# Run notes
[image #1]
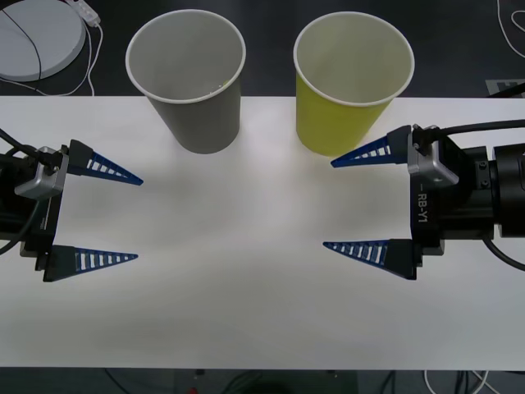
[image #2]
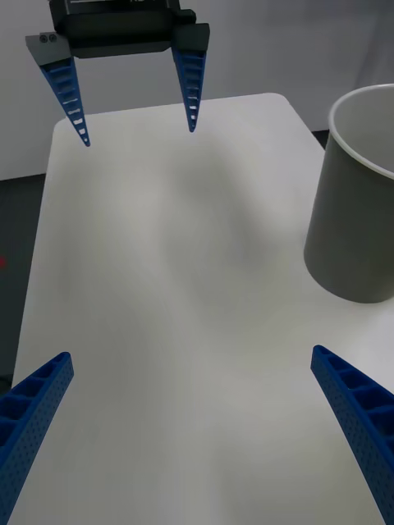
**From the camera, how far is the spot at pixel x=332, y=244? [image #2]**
Maybe 42.1 centimetres.

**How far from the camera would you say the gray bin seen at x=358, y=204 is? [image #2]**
Its depth is about 34.5 centimetres.

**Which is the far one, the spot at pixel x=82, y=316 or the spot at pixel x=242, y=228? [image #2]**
the spot at pixel x=242, y=228

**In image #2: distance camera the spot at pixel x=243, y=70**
Maybe 163.5 centimetres.

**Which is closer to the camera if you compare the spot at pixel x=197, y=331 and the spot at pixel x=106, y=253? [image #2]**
The spot at pixel x=197, y=331 is nearer.

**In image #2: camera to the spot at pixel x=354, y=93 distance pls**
It's about 38.6 centimetres away.

